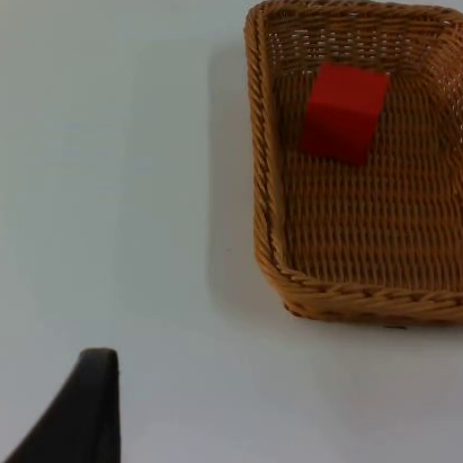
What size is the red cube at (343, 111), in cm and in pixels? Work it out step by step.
True size: about 6.7 cm
Opposite edges: (333, 158), (353, 68)
Size in pixels = sqrt((353 - 333)^2 + (158 - 68)^2) = 92 px
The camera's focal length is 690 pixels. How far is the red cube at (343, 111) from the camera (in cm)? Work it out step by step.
Distance = focal length * true size / size in pixels = 690 * 6.7 / 92 = 50.2 cm
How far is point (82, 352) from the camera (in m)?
0.43
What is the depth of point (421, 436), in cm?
40.4
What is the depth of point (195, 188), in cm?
52.3
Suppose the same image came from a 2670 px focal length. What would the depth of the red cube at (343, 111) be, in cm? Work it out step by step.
Distance = focal length * true size / size in pixels = 2670 * 6.7 / 92 = 194.4 cm
